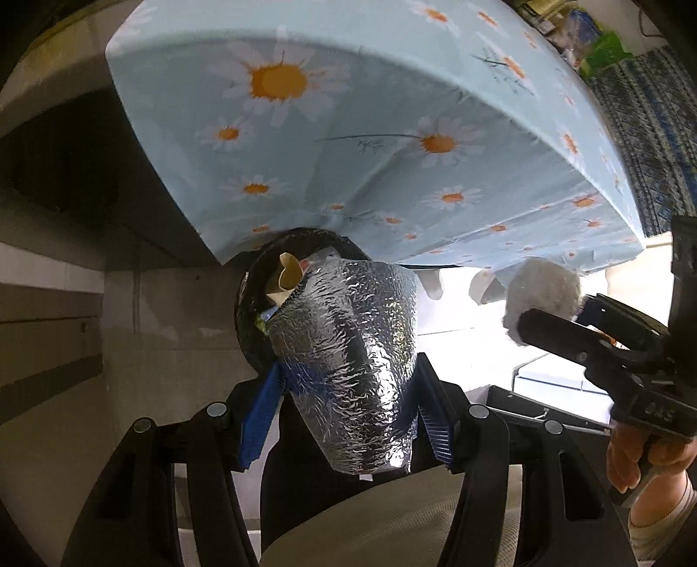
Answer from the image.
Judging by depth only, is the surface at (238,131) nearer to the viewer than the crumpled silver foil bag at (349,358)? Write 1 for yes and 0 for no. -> 0
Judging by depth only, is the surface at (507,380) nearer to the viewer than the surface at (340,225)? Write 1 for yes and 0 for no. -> 0
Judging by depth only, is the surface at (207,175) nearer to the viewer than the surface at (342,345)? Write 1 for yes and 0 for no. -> 0
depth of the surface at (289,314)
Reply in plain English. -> 9.9 centimetres from the camera.
